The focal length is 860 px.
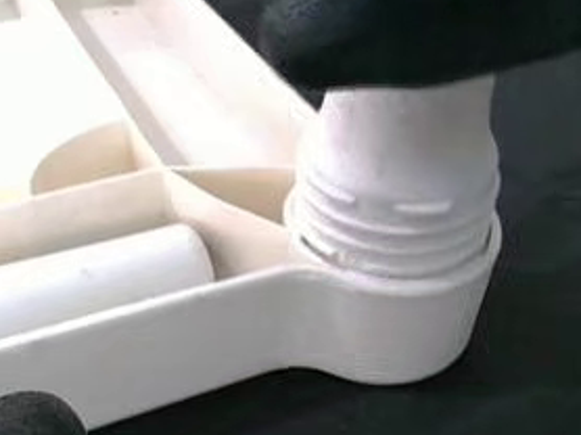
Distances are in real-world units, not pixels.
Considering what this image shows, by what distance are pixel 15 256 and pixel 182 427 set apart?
6.1 cm

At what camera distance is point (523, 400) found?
21.6 cm

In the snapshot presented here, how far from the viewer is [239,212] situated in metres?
0.21

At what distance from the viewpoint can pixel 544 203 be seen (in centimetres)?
28.9

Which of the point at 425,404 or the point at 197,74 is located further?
the point at 197,74

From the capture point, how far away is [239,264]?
21.6 cm

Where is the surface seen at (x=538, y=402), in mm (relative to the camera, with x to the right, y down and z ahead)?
(65, 48, 216)

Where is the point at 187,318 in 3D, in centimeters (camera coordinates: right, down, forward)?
(-2.3, 2.2, 18.5)

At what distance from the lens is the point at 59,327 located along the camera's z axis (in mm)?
171

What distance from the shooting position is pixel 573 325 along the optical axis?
0.788ft

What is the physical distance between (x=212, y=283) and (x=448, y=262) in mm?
57

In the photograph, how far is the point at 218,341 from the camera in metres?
0.19

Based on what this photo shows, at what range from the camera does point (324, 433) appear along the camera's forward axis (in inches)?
8.02

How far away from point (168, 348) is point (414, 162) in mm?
67

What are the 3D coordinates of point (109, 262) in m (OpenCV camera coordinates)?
(-0.042, 0.011, 0.198)

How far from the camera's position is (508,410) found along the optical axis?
0.21 metres

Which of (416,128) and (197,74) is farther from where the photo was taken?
(197,74)

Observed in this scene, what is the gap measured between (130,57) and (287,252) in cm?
17.0

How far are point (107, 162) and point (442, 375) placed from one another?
0.362 ft
